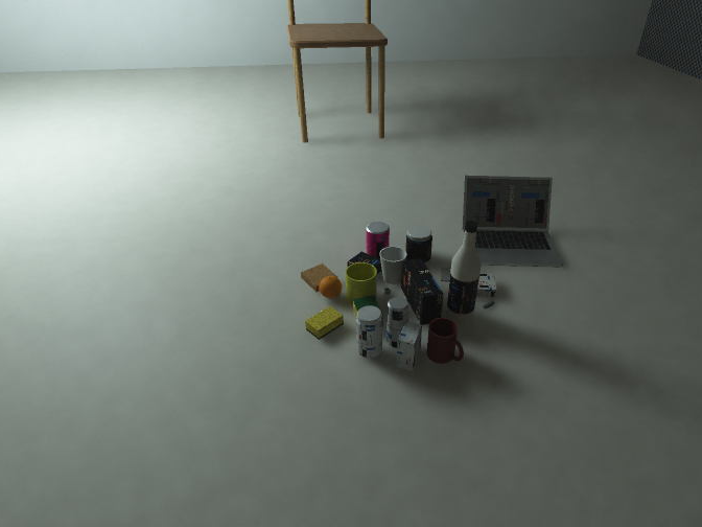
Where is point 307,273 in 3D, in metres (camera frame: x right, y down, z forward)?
(-0.130, 0.030, 1.492)

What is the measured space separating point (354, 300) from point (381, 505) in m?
0.56

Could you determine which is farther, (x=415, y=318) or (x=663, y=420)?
(x=415, y=318)

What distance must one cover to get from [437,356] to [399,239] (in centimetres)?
57.3

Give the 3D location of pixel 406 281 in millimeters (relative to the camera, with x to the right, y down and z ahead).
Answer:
(160, 52, 1381)

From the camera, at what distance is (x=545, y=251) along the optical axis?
156.7cm

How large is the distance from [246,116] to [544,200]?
68.60 inches

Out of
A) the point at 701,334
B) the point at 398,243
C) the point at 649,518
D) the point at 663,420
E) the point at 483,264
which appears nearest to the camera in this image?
the point at 649,518

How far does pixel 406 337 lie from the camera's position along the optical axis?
1151mm

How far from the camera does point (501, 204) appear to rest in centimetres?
167.0

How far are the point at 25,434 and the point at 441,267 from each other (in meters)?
1.12

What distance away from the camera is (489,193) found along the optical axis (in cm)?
166.8

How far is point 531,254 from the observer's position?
1.55 metres

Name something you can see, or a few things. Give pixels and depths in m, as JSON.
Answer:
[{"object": "can", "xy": [377, 237], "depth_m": 1.514}, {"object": "laptop", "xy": [511, 220], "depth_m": 1.674}, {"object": "jar", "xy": [369, 331], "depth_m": 1.169}, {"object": "mug", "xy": [443, 345], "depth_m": 1.165}]

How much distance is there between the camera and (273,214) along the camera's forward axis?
1.83 metres

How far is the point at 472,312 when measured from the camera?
4.269 feet

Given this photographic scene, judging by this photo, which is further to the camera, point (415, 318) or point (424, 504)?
point (415, 318)

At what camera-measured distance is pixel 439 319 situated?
47.47 inches
